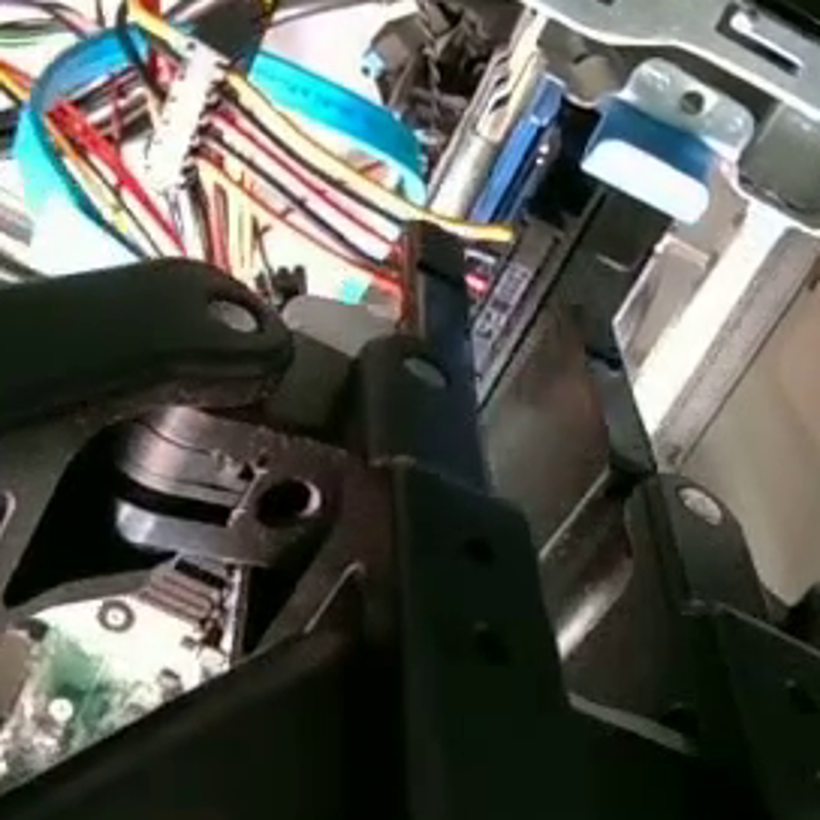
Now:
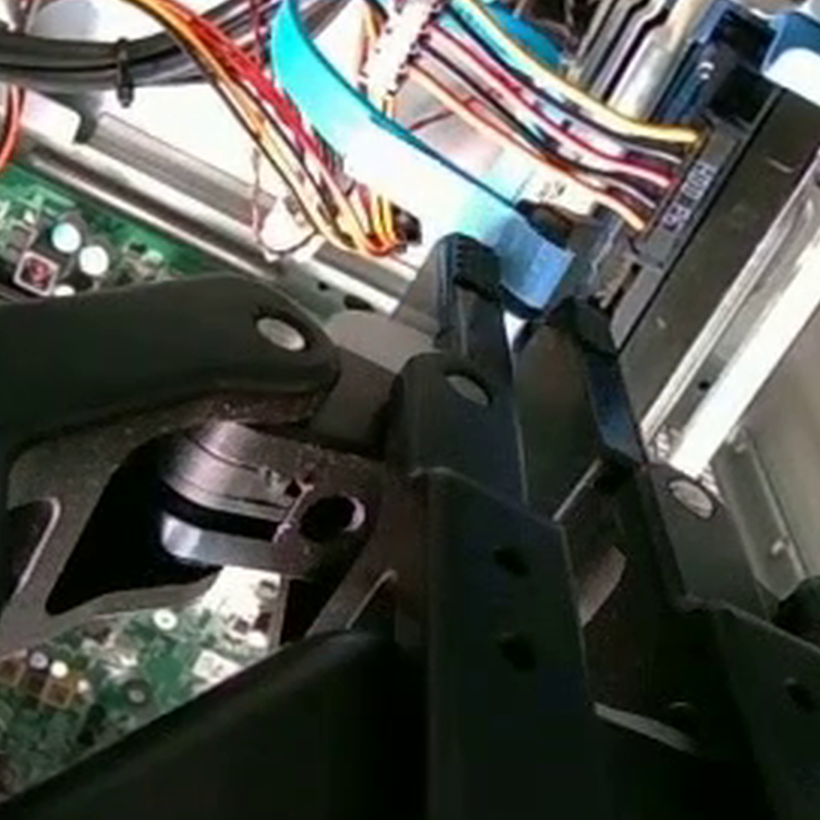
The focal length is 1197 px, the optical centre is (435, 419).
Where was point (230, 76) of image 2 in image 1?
[79, 154]
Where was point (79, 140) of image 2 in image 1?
out of view
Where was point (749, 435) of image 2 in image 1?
hidden
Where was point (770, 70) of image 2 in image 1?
[588, 163]
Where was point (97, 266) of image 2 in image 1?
out of view
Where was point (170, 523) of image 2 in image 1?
on the gripper
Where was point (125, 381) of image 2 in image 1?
on the gripper
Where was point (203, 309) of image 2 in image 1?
on the gripper
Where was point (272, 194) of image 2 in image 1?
hidden
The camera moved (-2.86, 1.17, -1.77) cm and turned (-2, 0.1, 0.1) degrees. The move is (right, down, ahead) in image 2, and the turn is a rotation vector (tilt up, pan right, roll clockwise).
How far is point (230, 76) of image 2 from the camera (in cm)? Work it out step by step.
Same point in image 1: (79, 154)
Lens distortion: small
Without the rotation = (79, 154) rotated by (2, -0.1, -0.1) degrees = (73, 110)
Parallax in x = 73 - 230 = -157 px
Pixels from centre = 73 - 435 = -362 px
Depth = (focal length * move right - pixels from centre * move ahead) / parallax = (1197 * (-2.86) - (-362) * (-1.77)) / (-157) = (-3423.42 - 640.74) / (-157) = -4064.16 / (-157) = 25.9 cm
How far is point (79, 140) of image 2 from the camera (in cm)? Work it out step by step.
Same point in image 1: out of view, so can't triangulate
Estimated depth: about 33.8 cm
